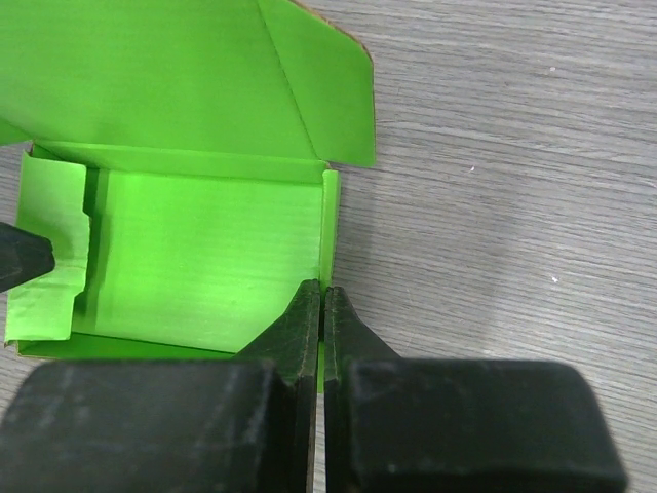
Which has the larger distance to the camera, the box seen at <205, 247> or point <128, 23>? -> The box seen at <205, 247>.
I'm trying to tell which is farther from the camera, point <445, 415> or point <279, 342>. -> Point <279, 342>.
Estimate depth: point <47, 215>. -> 0.159 meters.
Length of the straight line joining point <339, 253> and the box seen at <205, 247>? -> 0.056 meters.
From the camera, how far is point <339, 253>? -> 0.166 meters.
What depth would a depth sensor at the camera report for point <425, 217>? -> 0.160 meters.
